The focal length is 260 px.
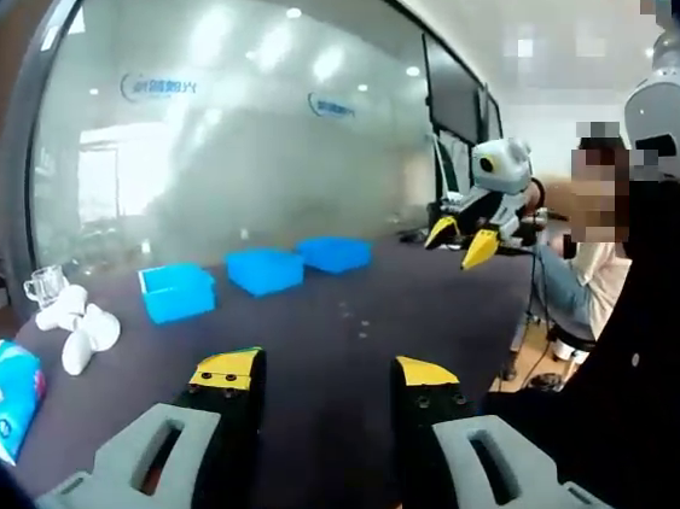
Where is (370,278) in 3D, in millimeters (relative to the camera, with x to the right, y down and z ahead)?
(63, 49, 534)

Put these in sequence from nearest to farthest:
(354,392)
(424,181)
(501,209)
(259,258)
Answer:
(354,392) → (501,209) → (259,258) → (424,181)

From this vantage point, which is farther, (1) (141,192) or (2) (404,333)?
(1) (141,192)

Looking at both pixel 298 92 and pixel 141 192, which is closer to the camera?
pixel 141 192

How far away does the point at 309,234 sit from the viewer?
36.03 inches

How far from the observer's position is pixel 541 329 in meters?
1.29

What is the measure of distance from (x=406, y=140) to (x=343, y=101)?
1.533 feet

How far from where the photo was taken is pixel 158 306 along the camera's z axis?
30.1cm

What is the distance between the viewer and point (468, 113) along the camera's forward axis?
0.91 meters

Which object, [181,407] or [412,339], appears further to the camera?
[412,339]

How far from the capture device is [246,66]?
2.038 feet

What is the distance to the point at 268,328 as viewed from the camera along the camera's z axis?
32.4cm

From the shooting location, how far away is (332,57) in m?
0.83

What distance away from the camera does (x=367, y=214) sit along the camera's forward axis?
1.11 meters

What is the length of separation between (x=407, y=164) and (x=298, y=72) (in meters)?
0.75

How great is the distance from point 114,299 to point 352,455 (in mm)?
527

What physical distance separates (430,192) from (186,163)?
1334 mm

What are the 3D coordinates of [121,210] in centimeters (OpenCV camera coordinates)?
(-56.3, -10.9, 47.5)

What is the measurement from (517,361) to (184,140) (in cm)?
174.7

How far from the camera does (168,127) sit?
1.694 ft

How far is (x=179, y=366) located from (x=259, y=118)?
0.73m

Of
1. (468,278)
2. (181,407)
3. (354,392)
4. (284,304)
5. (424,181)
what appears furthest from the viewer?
(424,181)

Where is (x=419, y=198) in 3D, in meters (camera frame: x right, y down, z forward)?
(0.456, -0.318, 1.392)
